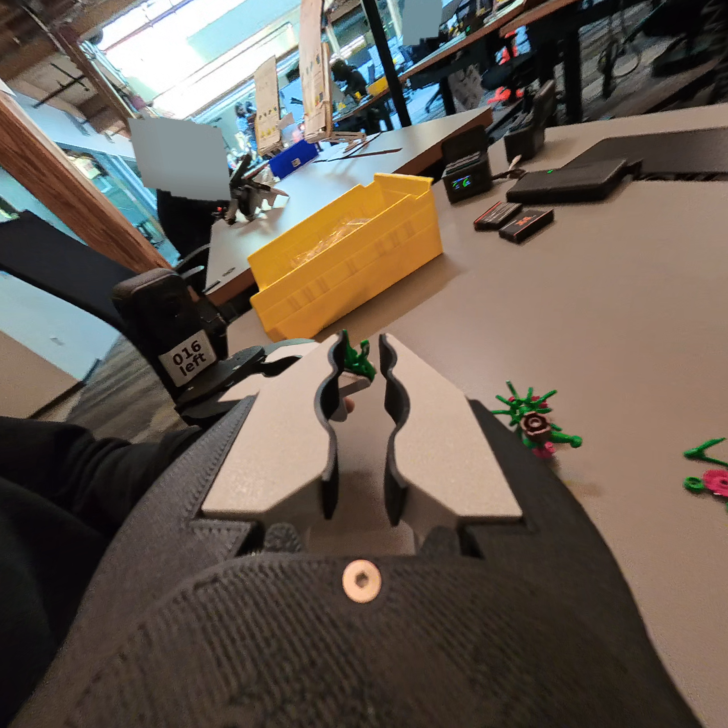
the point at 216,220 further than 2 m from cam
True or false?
false
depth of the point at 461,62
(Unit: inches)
78.8
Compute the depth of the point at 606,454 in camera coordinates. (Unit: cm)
19.9
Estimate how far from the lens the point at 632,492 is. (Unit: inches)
7.1
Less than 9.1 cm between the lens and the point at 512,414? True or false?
false
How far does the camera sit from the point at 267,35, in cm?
465.6
